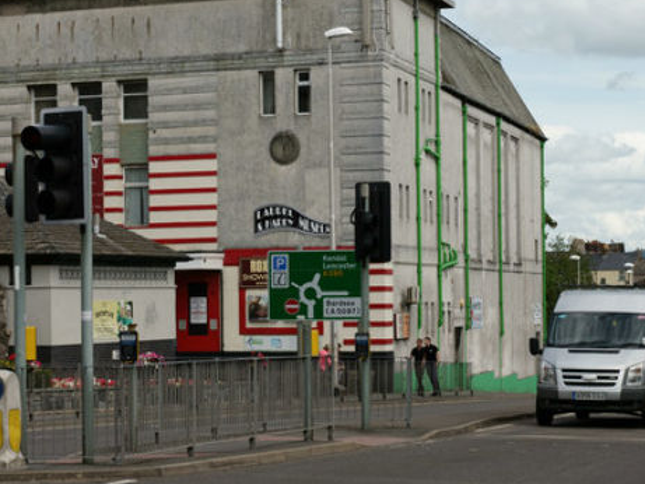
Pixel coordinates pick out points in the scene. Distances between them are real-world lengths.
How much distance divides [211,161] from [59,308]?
392 inches

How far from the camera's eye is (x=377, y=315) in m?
48.9

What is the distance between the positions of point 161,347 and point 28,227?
5453 millimetres

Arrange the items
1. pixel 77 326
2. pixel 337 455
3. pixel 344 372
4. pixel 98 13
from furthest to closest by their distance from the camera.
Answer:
pixel 98 13 → pixel 77 326 → pixel 344 372 → pixel 337 455

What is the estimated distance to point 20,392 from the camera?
17570 millimetres

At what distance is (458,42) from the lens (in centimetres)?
6159

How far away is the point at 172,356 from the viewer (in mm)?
46653

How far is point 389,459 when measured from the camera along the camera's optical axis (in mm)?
20511

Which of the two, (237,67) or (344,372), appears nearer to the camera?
(344,372)

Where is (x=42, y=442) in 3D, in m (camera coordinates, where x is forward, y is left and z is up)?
(19.66, 3.42, -2.45)

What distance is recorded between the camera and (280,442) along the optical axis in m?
22.6

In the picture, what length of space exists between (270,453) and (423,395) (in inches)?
962

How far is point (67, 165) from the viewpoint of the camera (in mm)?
16972

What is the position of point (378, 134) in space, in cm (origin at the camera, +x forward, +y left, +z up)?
(4827, -168, 320)

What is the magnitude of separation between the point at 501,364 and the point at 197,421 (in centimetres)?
4578

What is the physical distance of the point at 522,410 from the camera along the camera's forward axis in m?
33.8

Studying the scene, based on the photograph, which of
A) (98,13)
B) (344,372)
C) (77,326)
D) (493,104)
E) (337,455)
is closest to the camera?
(337,455)

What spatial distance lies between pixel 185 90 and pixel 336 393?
1085 inches

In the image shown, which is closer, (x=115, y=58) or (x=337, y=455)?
(x=337, y=455)

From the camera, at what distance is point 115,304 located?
44338 millimetres

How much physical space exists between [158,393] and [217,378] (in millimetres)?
1599

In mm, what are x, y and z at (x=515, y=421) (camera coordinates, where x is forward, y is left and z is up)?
(31103, -3724, -3468)

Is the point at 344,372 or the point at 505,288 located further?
the point at 505,288
